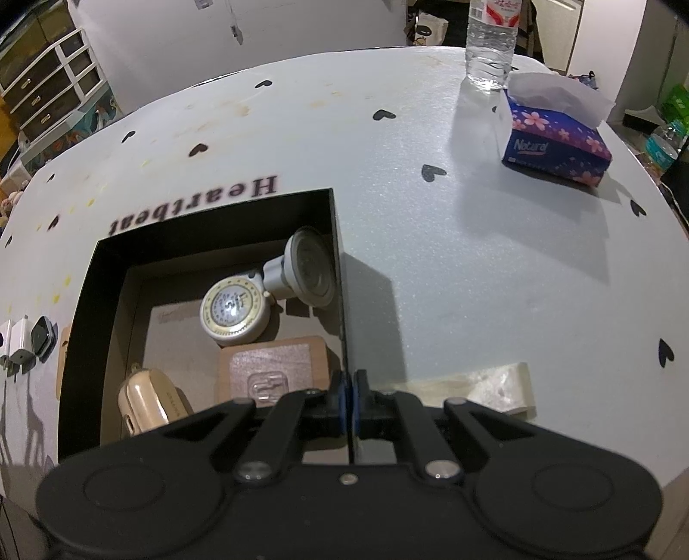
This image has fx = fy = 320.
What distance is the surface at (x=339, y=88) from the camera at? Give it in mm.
378 millimeters
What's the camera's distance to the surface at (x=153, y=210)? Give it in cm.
30.4 centimeters
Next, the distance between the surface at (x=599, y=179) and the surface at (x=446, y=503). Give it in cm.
35.5 centimeters
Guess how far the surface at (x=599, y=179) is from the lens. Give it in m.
0.245 meters
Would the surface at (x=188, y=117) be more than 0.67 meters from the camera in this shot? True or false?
false
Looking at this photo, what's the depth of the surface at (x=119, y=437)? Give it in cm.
18.9 centimeters
